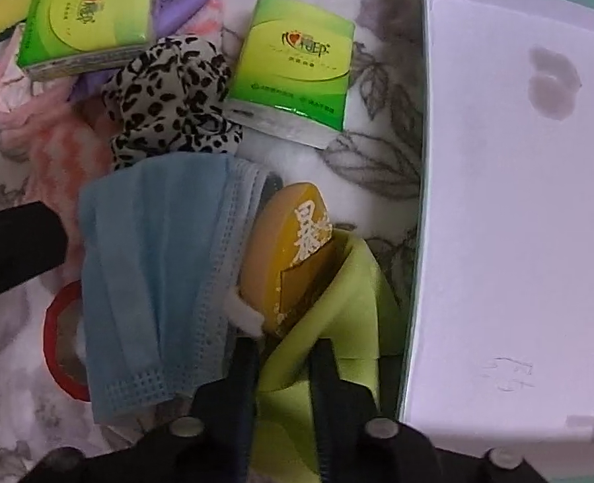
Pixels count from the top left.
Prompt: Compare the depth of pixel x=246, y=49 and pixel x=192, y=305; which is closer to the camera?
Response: Pixel x=192, y=305.

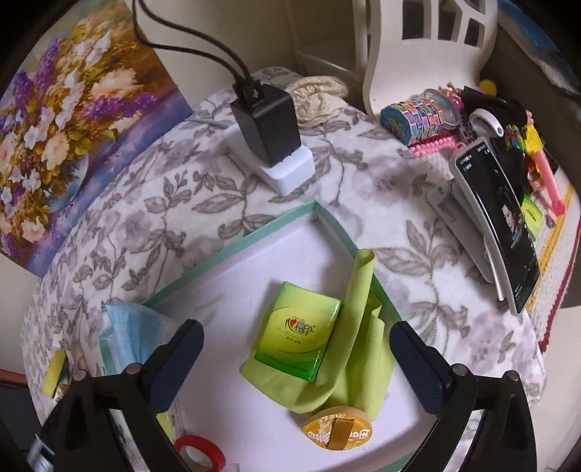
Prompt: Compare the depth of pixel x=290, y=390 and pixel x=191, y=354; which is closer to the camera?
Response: Pixel x=191, y=354.

